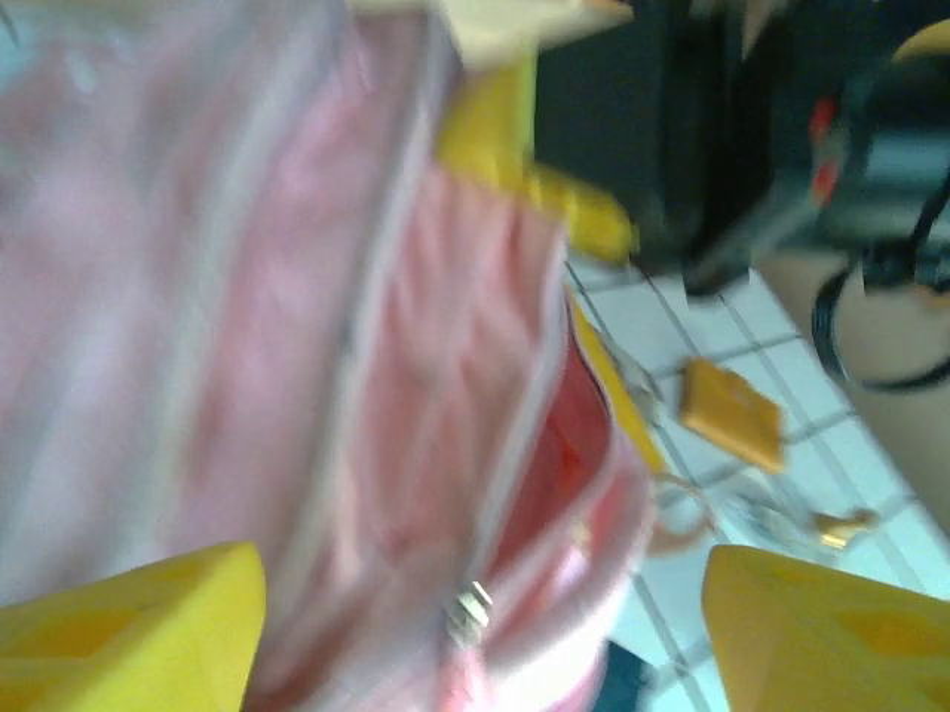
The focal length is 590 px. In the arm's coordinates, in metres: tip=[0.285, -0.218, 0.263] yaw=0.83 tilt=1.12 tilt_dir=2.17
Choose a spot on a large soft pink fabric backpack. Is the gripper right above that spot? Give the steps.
Large soft pink fabric backpack: at (434, 505)
Where the gripper would land: (251, 699)
Error right in the image ~ 0.019 m
Error up in the image ~ 0.037 m
Image right, in the arm's axes = (cos(yaw), sin(yaw)) = (cos(0.83), sin(0.83)) = (0.675, 0.738)
Image up, in the arm's axes = (-sin(yaw), cos(yaw)) = (-0.738, 0.675)
Move = error right * image right + error up * image up = 0.019 * (0.675, 0.738) + 0.037 * (-0.738, 0.675) = (-0.014, 0.039) m
Goal = tip + move = (0.285, -0.218) + (-0.014, 0.039) = (0.271, -0.179) m
Length of the move = sqrt((-0.014)**2 + 0.039**2) = 0.041 m
Lined up (within 0.02 m)? 0.041 >= 0.02, so no
